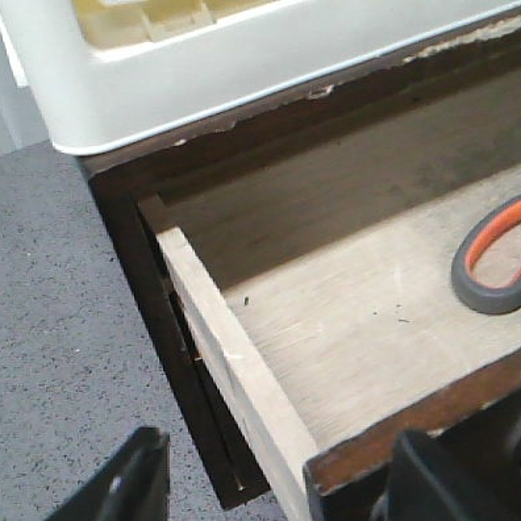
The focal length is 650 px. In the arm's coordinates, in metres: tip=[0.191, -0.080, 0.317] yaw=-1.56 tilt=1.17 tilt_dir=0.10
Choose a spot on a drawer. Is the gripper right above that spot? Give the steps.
Drawer: pixel (308, 246)
Going straight down, the gripper lands: below the picture
Error right in the picture ≈ -0.001 m
Error up in the picture ≈ 0.164 m
Picture right, in the arm's axes = (cos(yaw), sin(yaw)) = (cos(-1.56), sin(-1.56)) = (0.011, -1.000)
Picture up, in the arm's axes = (-sin(yaw), cos(yaw)) = (1.000, 0.011)
Move = error right * picture right + error up * picture up = -0.001 * (0.011, -1.000) + 0.164 * (1.000, 0.011) = (0.164, 0.003) m
Target = tip + move = (0.191, -0.080) + (0.164, 0.003) = (0.355, -0.077) m
Length of the move = sqrt(0.164^2 + 0.003^2) = 0.164 m
Lined up (within 0.02 m)? 0.164 >= 0.02, so no
